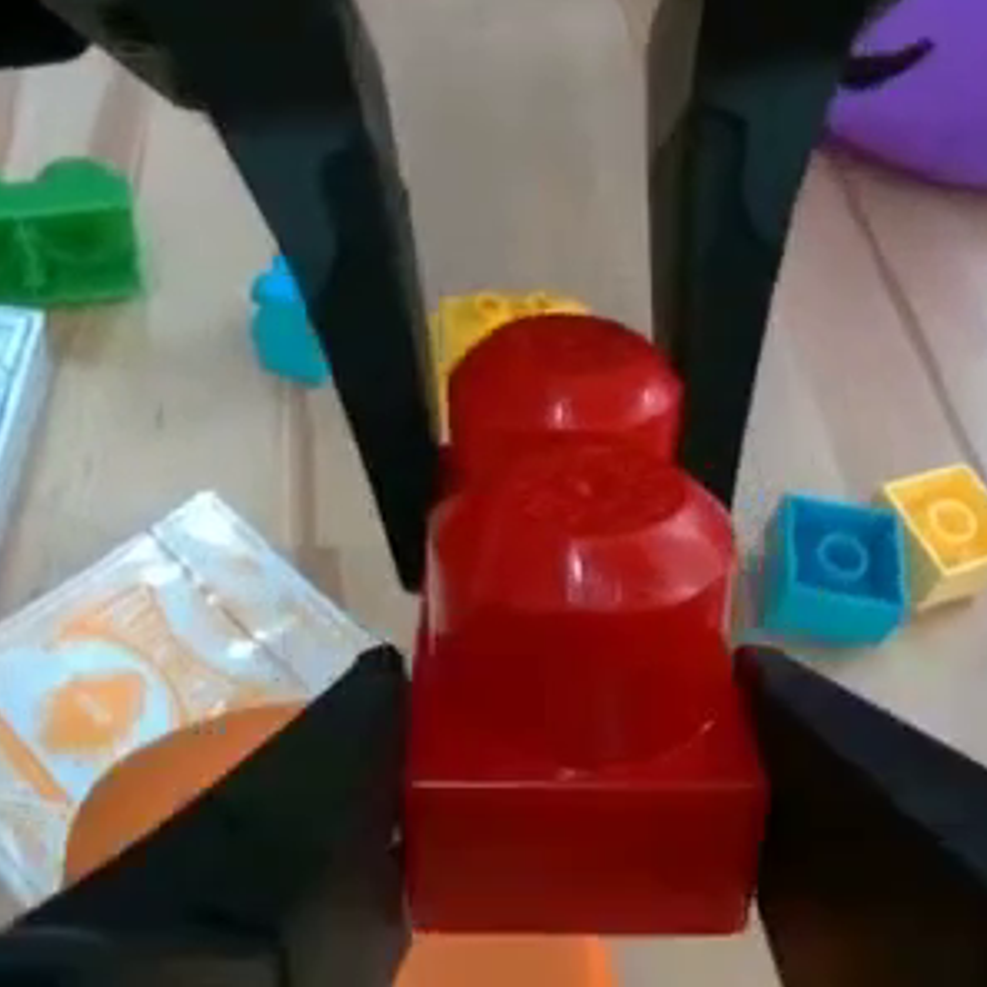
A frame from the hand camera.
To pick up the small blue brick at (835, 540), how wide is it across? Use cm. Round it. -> 4 centimetres
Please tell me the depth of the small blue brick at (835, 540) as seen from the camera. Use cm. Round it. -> 29 centimetres
